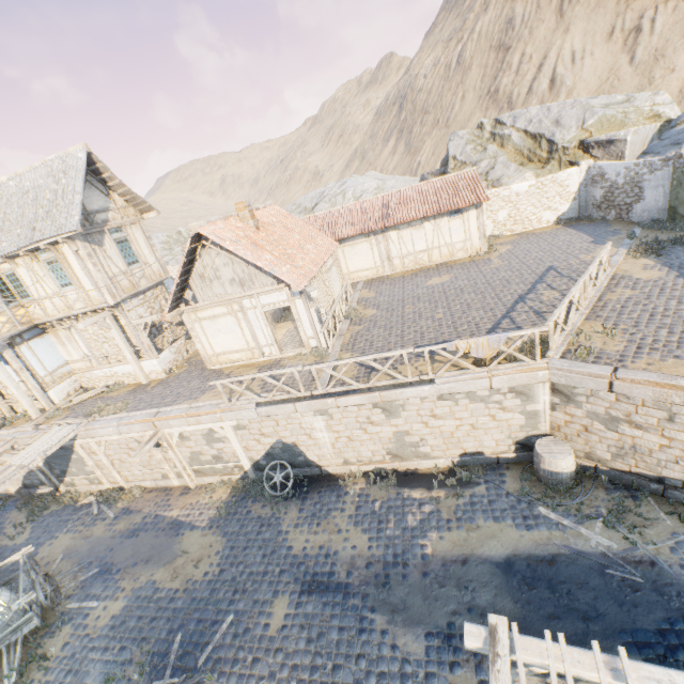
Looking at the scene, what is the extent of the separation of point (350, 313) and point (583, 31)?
48593 millimetres

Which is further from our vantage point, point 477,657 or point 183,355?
point 183,355

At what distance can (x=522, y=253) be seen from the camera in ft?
60.3

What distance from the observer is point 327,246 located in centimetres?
1762

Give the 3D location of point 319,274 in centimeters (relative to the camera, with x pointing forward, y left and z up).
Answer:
(1499, 101, 298)

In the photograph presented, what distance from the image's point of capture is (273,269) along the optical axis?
12.2 metres

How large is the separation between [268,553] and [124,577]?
4.95 metres

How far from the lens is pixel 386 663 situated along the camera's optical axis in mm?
7312

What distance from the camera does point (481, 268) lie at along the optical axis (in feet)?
59.1

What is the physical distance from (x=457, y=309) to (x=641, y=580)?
9.66 m

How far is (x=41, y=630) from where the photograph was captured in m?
10.2

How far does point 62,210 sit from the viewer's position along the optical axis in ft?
43.7

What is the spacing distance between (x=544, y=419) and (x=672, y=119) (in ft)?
79.2

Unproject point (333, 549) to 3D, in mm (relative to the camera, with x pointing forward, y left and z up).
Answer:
(9898, 232, -6016)

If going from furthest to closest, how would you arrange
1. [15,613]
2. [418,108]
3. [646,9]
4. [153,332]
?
[418,108] > [646,9] > [153,332] > [15,613]

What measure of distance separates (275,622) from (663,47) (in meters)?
52.9

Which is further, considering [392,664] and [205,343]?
[205,343]

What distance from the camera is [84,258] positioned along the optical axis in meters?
13.8

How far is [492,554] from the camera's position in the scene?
8656 mm

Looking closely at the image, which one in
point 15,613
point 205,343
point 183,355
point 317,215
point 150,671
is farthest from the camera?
point 317,215

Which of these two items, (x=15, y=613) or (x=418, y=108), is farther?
(x=418, y=108)

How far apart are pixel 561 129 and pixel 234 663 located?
3097 cm

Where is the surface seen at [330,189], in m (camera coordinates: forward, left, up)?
(35.56, 1.17, 15.84)
